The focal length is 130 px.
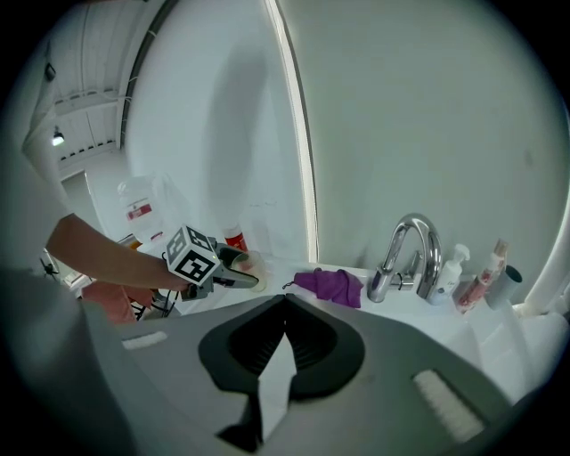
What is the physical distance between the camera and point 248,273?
0.964 ft

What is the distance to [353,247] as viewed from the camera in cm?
51.6

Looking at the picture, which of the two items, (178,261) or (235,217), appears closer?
(178,261)

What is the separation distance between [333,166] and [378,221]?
9.88 inches

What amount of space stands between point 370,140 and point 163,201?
1374 millimetres

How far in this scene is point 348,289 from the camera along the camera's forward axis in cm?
31.4

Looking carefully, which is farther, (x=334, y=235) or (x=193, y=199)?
(x=193, y=199)

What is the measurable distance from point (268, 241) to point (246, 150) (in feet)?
1.037

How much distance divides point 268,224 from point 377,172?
15.86 inches

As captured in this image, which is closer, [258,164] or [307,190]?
[258,164]

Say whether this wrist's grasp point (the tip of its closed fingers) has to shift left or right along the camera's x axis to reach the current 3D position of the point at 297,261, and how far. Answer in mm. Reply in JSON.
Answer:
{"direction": "right", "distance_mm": 48}

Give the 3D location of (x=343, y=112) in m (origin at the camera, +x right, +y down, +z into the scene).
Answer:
(0.187, -0.371, 0.335)

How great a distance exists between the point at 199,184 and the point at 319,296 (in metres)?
0.666

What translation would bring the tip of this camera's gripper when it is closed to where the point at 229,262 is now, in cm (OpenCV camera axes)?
(-14.3, 3.9, 23.3)

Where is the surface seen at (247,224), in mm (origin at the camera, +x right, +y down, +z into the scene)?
(-147, -12, 508)

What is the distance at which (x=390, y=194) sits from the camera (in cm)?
37.5

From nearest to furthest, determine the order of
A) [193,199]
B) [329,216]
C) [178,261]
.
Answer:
[178,261] < [329,216] < [193,199]

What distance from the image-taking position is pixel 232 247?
349mm

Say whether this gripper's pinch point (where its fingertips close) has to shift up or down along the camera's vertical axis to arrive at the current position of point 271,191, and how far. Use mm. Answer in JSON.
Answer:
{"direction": "up", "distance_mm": 163}

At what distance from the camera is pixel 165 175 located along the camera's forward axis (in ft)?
2.394

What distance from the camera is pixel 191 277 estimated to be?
0.657ft

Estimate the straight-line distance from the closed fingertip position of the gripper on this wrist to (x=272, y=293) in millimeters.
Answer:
338

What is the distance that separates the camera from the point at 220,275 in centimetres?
24.1

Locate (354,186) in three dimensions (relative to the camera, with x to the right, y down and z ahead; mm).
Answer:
(236, -142, 423)

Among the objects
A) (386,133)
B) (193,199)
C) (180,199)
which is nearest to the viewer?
(386,133)

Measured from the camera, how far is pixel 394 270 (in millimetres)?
254

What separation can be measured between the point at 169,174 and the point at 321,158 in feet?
3.028
